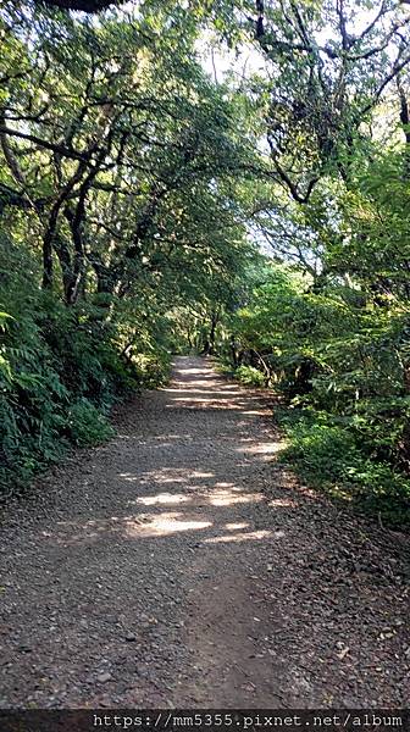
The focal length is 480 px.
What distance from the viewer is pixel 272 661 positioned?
296 centimetres

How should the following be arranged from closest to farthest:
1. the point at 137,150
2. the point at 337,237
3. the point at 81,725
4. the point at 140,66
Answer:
the point at 81,725
the point at 337,237
the point at 140,66
the point at 137,150

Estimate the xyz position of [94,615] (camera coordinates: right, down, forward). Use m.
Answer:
(-0.76, 1.71, 3.28)

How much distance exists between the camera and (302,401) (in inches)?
443

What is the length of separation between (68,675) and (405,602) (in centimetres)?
255

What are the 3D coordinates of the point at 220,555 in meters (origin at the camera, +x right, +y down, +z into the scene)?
(0.14, 1.71, 4.32)

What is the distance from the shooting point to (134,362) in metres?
16.4

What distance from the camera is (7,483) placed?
5.50 meters

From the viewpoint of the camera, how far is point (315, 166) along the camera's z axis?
33.2 ft

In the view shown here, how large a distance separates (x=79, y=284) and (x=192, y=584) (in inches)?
337

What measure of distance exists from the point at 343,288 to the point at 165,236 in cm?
722

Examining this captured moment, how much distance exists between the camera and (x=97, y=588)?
3633 mm

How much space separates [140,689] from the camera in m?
2.61

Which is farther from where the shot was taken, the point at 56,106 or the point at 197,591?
the point at 56,106

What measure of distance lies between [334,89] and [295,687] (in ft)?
31.8

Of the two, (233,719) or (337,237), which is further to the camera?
(337,237)

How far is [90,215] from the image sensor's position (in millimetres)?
12898

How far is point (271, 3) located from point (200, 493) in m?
8.71

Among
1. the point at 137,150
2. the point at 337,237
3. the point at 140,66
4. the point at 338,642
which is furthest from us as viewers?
the point at 137,150

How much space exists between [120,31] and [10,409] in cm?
587

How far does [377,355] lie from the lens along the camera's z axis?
4.38m

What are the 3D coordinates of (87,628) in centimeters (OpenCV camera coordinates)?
(-77, 171, 312)
